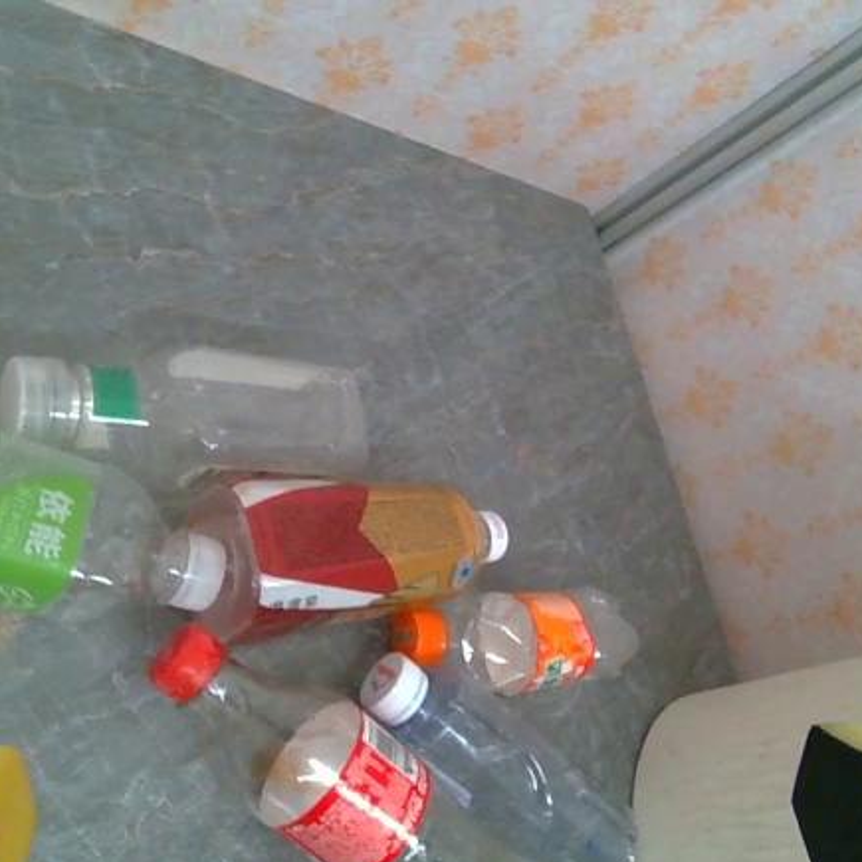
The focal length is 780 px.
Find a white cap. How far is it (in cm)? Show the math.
Position in the image: (395, 688)
Edge pixels: (372, 667), (415, 711)
Apparent span = √((415 − 372)² + (711 − 667)²) = 62 px
Real span ≈ 3.1 cm
Depth = focal length × real span ÷ apparent span = 780 × 3.1 ÷ 62 = 39.0 cm
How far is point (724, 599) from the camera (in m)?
0.683
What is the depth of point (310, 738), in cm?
32.8
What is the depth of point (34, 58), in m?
0.409
